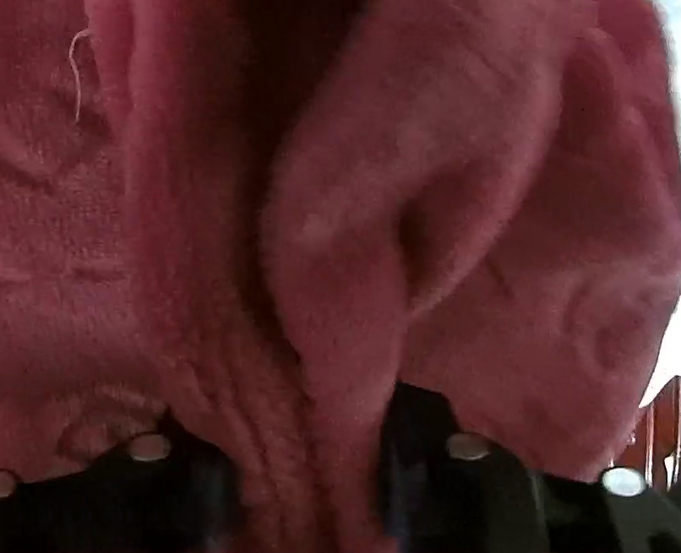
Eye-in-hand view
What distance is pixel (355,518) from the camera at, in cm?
Pixel (355,518) sits 10 centimetres from the camera.
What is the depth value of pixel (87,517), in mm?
From the viewpoint of this photo, pixel (87,517) is 71 millimetres away.
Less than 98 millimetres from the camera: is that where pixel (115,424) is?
No
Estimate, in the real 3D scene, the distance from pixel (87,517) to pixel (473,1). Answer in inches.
Straight-line distance, pixel (87,517) to pixel (473,1): 4 inches.
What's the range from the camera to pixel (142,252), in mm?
Along the camera's viewing axis, pixel (142,252) is 85 millimetres out.
